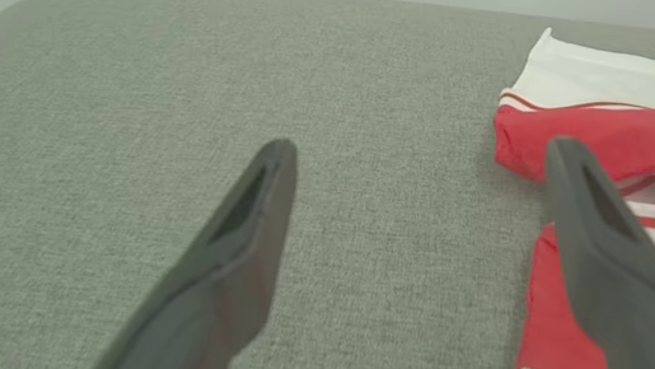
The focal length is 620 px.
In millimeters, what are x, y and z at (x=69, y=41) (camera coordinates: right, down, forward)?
(-156, -88, 392)

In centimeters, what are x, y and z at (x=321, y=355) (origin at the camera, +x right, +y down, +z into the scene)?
(-0.1, 5.5, 20.7)

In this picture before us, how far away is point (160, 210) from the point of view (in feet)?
0.850

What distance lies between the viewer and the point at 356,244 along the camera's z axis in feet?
0.783

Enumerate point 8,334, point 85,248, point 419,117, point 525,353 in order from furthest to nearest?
point 419,117 → point 85,248 → point 8,334 → point 525,353

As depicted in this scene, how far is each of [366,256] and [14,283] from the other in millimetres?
126

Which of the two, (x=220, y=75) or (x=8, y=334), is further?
(x=220, y=75)

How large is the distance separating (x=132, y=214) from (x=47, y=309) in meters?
0.049

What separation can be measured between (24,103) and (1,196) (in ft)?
0.252

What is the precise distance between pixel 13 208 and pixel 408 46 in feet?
0.730

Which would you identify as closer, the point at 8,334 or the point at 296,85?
the point at 8,334

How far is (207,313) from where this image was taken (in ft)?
0.263

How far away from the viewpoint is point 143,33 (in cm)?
39.5

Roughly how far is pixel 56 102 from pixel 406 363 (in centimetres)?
22.9

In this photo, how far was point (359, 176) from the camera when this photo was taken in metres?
0.268

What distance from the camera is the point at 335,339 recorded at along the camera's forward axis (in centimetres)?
21.0

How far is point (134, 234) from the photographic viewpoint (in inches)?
9.85

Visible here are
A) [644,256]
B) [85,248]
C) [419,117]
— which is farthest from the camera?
[419,117]

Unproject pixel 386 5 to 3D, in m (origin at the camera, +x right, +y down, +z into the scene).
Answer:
(0.041, -0.127, 0.427)

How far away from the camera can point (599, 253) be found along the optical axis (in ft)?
0.268

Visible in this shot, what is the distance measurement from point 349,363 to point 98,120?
0.606 feet

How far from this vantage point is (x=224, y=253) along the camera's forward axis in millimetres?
87

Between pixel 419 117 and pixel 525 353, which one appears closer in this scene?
pixel 525 353
